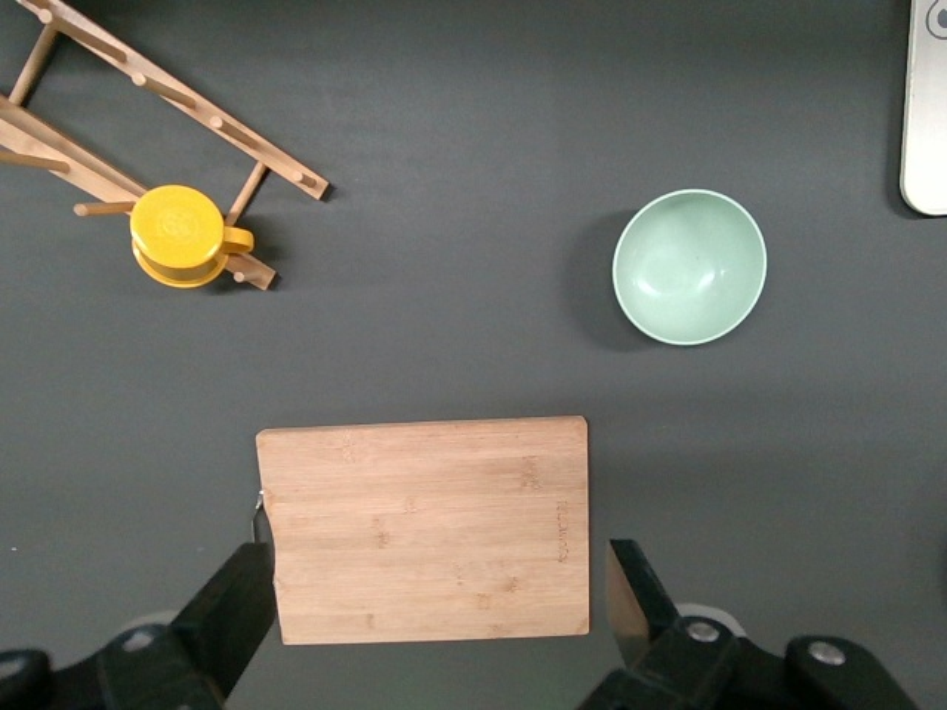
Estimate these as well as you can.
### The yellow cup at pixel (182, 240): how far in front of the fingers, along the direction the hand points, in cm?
Still 29.6 cm.

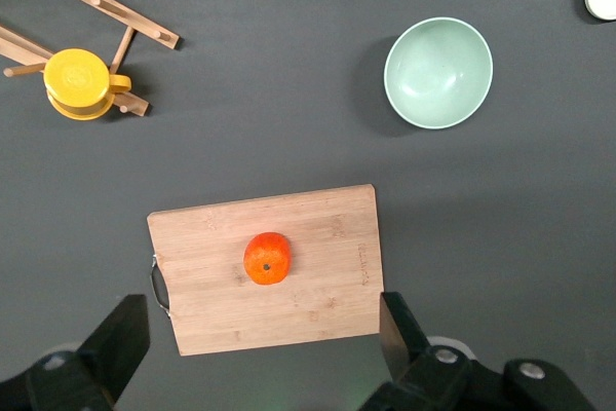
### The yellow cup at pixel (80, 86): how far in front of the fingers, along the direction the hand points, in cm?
Still 29.0 cm.

